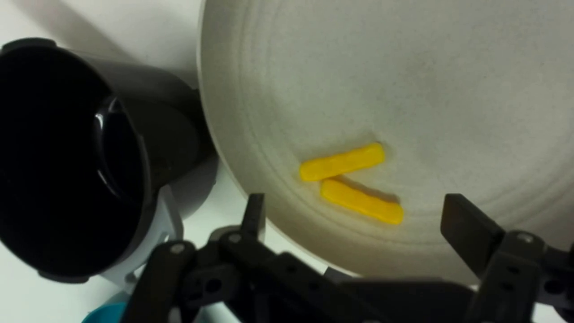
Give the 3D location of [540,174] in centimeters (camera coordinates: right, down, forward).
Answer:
(14.1, 0.7, 18.4)

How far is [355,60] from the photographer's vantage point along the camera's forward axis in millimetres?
193

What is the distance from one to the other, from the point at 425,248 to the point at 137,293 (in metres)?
0.17

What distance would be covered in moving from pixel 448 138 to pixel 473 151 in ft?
0.05

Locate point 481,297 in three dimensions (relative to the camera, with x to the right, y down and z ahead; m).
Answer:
(0.046, 0.032, 0.079)

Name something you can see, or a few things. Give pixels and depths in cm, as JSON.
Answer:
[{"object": "black pot", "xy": [179, 120], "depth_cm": 17.2}]

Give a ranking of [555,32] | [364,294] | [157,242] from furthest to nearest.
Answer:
[555,32] > [157,242] > [364,294]

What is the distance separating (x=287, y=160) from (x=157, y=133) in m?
0.09

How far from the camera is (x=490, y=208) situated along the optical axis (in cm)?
19.4

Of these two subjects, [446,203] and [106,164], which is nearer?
[446,203]

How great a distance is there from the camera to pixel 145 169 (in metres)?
0.14

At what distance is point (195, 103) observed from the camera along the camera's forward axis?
19.6 centimetres

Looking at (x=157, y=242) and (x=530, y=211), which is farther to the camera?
(x=530, y=211)

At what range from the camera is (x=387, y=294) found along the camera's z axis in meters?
0.09

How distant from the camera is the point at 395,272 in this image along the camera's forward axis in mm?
191

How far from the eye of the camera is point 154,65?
0.725ft

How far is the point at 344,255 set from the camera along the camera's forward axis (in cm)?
19.0

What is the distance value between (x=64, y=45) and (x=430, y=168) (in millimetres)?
257
